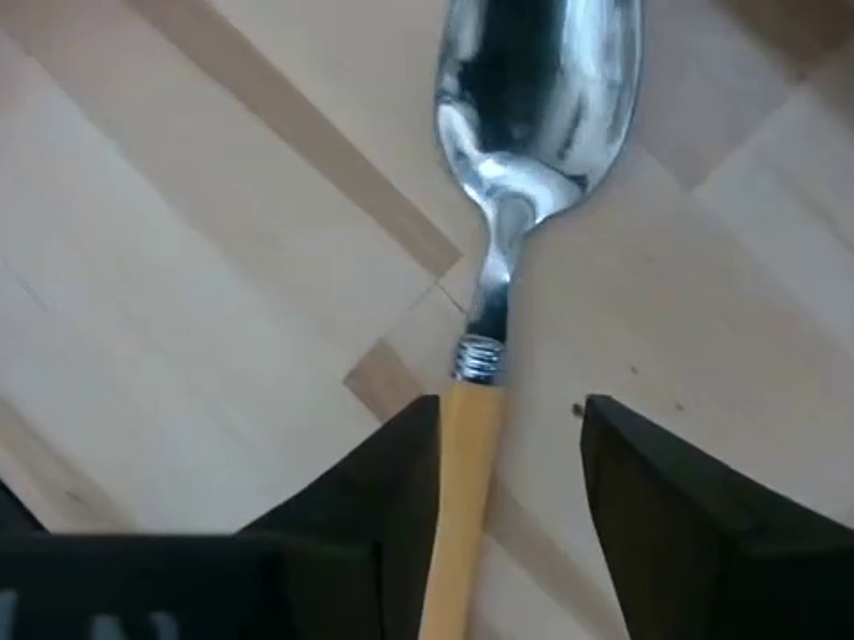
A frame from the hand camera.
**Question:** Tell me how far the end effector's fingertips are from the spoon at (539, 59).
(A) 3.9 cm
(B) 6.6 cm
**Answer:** B

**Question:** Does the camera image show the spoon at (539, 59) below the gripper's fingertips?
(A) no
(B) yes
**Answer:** A

